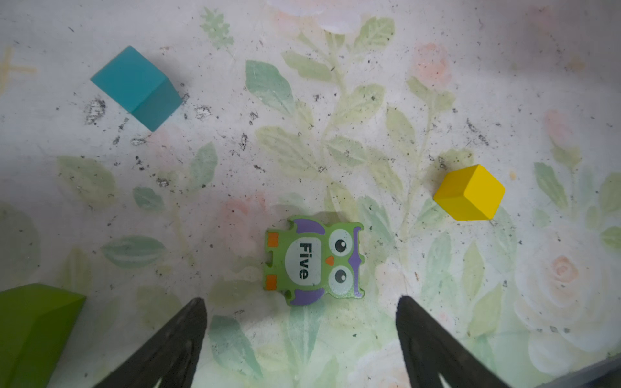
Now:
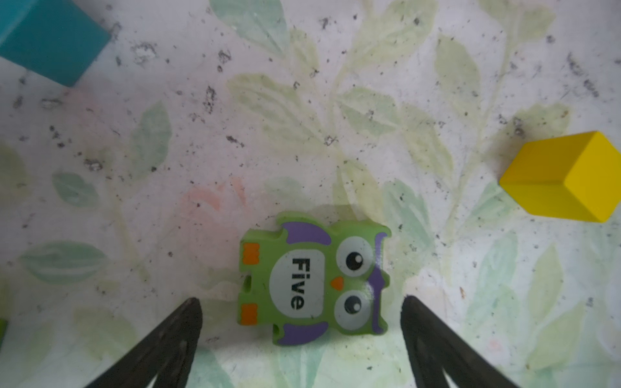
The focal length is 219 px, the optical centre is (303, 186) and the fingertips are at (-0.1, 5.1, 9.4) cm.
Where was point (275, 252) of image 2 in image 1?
[288, 238]
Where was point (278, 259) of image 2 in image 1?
[291, 244]
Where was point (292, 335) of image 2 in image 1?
[300, 298]
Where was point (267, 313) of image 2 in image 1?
[283, 281]
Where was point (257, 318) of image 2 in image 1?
[277, 285]
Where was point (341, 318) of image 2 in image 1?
[333, 286]
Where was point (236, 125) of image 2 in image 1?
[260, 158]
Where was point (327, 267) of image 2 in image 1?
[323, 249]
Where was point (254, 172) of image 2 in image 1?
[271, 189]
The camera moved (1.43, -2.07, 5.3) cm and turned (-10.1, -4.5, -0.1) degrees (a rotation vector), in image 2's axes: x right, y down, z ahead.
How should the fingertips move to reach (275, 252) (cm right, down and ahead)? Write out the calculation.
Match in image 1: (288, 238)
Lens distortion: small
Without the rotation = (288, 238) rotated by (10.1, 4.5, 0.1) degrees = (305, 198)
Parallax in y = 198 - 252 = -54 px
Pixels from centre = 198 - 186 = 12 px
Depth = (focal length × move down - pixels from centre × move ahead) / parallax = (219 × (-2.07) - 12 × 5.3) / (-54) = (-453.33 - 63.6) / (-54) = -516.93 / (-54) = 9.6 cm
Right of the camera ≈ -1.2 cm
Down from the camera ≈ 2.7 cm
Offset = (right, down, depth) - fingertips = (-1.2, 2.7, 9.6) - (-0.1, 5.1, 9.4) = (-1.1, -2.4, 0.2) cm
Between the fingers? no
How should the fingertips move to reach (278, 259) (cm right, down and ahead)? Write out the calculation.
Match in image 1: (291, 244)
Lens distortion: small
Without the rotation = (291, 244) rotated by (10.1, 4.5, 0.1) degrees = (308, 204)
Parallax in y = 204 - 259 = -55 px
Pixels from centre = 204 - 186 = 18 px
Depth = (focal length × move down - pixels from centre × move ahead) / parallax = (219 × (-2.07) - 18 × 5.3) / (-55) = (-453.33 - 95.4) / (-55) = -548.73 / (-55) = 10.0 cm
Right of the camera ≈ -1.1 cm
Down from the camera ≈ 3.1 cm
Offset = (right, down, depth) - fingertips = (-1.1, 3.1, 10.0) - (-0.1, 5.1, 9.4) = (-1.0, -2.0, 0.6) cm
Between the fingers? maybe
